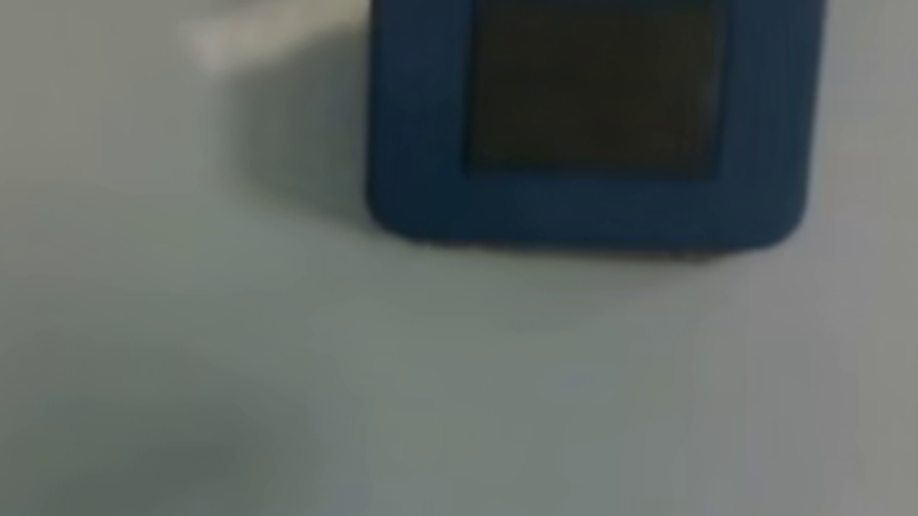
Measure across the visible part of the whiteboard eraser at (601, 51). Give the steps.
Real size: about 4.9 cm
Opposite edges: (373, 43), (819, 59)
Size in pixels = sqrt((819 - 373)^2 + (59 - 43)^2) = 446 px
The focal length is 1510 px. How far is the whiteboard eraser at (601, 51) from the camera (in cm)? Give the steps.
Distance from the camera = focal length * real size / size in pixels = 1510 * 4.9 / 446 = 16.6 cm
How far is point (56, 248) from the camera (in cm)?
18.6
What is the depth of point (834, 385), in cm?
19.4
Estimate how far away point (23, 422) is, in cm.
19.1
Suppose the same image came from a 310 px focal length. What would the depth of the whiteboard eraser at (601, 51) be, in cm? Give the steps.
Distance from the camera = focal length * real size / size in pixels = 310 * 4.9 / 446 = 3.4 cm
